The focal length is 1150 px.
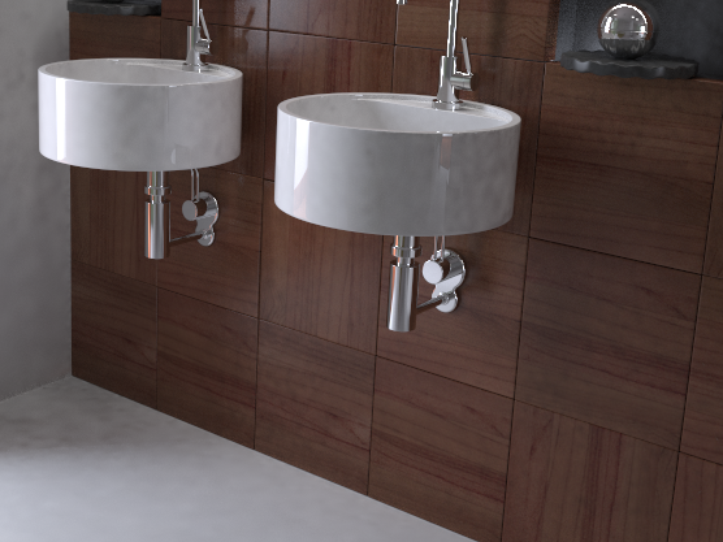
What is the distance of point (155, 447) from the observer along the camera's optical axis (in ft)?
8.63

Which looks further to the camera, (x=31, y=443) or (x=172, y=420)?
(x=172, y=420)

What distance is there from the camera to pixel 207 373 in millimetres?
2687

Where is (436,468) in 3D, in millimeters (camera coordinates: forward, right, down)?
(2354, 148, 394)

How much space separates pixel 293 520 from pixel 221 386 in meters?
0.43

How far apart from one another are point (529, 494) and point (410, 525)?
0.28 m

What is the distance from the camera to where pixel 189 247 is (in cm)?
263

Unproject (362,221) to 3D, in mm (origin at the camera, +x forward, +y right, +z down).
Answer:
(1826, 1, -78)

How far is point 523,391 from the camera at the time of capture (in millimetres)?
2195

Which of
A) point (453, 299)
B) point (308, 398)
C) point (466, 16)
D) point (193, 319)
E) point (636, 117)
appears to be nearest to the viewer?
point (636, 117)

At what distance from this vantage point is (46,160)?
2759mm

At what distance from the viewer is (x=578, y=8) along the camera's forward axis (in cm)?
209

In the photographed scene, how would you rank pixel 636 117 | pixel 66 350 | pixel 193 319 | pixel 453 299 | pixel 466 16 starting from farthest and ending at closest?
pixel 66 350
pixel 193 319
pixel 453 299
pixel 466 16
pixel 636 117

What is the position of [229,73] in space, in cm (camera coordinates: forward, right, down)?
(240, -28, -42)

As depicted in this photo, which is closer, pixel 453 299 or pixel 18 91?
pixel 453 299

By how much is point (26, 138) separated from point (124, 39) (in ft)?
1.12

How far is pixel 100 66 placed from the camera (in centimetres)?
246

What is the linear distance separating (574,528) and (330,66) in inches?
39.2

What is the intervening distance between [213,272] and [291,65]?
53 centimetres

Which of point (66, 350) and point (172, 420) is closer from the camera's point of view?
point (172, 420)

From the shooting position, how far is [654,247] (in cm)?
198

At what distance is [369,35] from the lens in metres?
2.22

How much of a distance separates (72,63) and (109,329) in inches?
29.3
